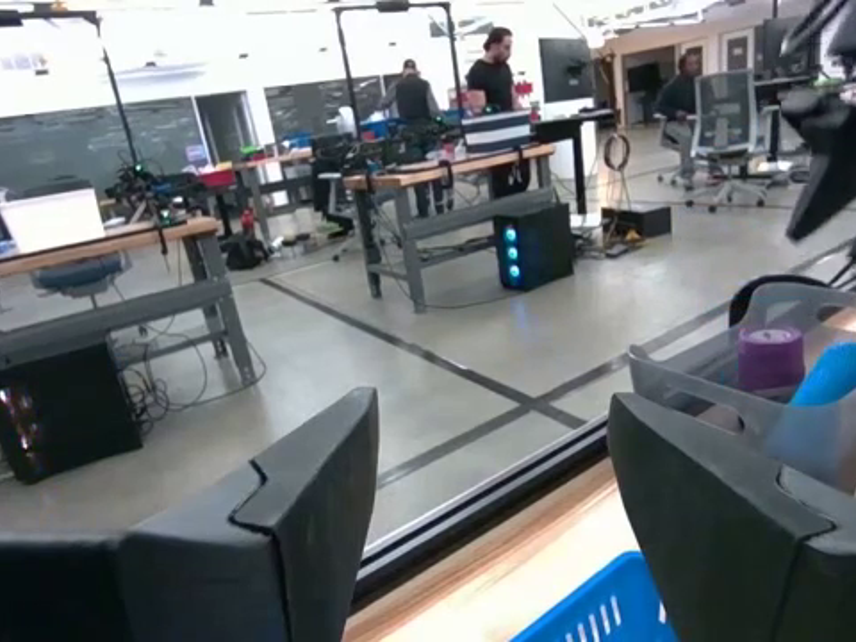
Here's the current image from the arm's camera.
Starting from the middle of the photo, should the arm slide right or left to avoid the small blue roll seen at (853, 362)?
Answer:
Left.
In the camera's view, which direction should the gripper travel to get farther from the small purple roll seen at (773, 368), left or right?
Answer:
Left.
If the camera were rotated 180 degrees about its viewing axis, would the small purple roll seen at (773, 368) appear to the left of the gripper?
Answer:
Yes.
